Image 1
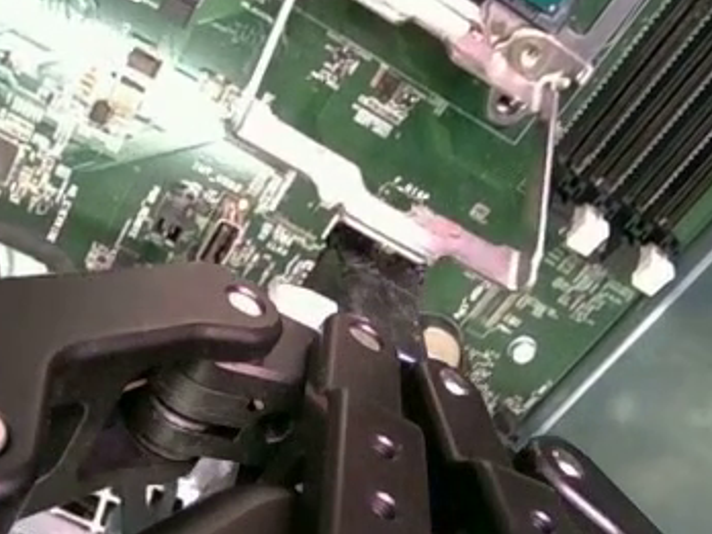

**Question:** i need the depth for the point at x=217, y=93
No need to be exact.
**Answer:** The camera is 19 cm from the point at x=217, y=93.

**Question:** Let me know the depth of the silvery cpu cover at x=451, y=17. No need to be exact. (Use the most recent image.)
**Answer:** About 18 cm.

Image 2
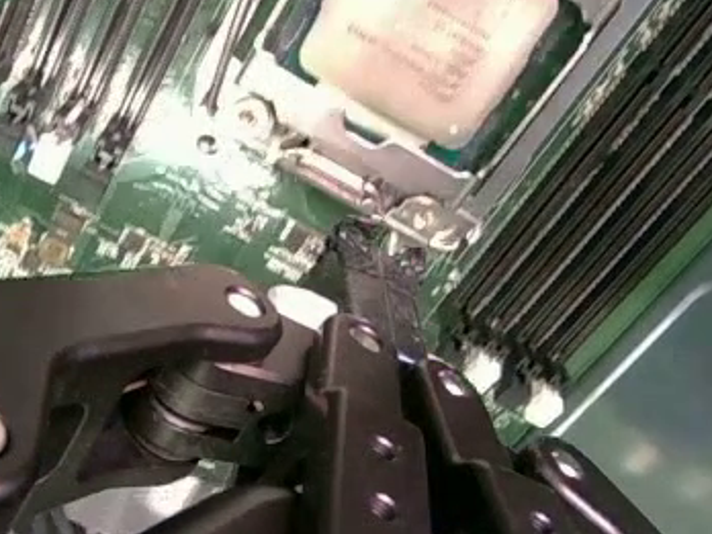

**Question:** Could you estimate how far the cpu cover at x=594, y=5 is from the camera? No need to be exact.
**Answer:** The cpu cover at x=594, y=5 sits about 17 cm away.

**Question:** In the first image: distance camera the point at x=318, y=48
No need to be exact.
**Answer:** The point at x=318, y=48 sits about 19 cm away.

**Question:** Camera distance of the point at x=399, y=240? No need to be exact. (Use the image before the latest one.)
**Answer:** 17 cm from the camera.

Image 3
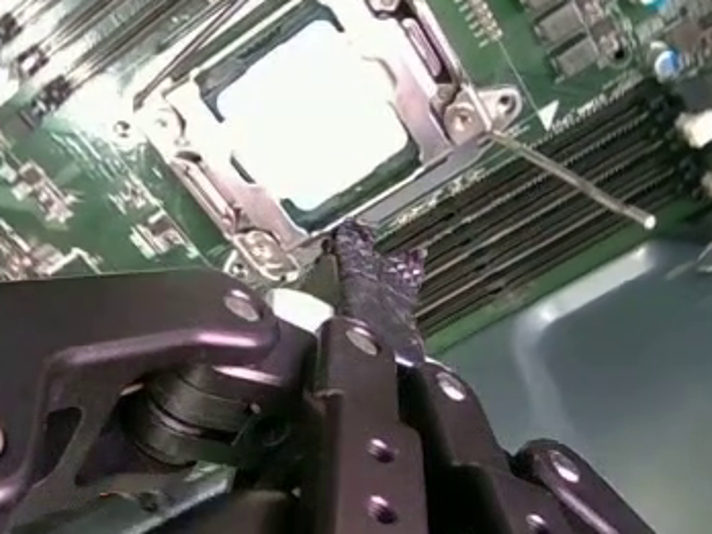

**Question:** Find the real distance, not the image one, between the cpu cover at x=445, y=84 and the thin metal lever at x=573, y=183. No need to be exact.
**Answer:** It comes to 5 cm.

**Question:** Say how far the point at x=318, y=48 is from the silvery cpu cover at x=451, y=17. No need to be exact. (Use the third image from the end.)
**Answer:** Best guess: 3 cm.

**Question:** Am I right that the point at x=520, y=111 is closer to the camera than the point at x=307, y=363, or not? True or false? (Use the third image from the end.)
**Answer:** false

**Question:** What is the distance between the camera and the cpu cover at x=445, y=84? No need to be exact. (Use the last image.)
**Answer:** About 23 cm.

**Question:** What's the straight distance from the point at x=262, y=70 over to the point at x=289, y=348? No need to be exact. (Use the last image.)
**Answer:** approx 12 cm

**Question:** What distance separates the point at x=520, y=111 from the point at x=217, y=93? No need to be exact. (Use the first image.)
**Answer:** I'd say 7 cm.

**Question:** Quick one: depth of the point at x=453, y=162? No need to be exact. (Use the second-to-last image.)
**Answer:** Estimated at 19 cm.

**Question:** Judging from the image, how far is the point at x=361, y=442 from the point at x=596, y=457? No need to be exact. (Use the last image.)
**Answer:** Around 14 cm.

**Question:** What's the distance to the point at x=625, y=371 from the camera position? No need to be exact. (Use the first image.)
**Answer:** 22 cm or so.

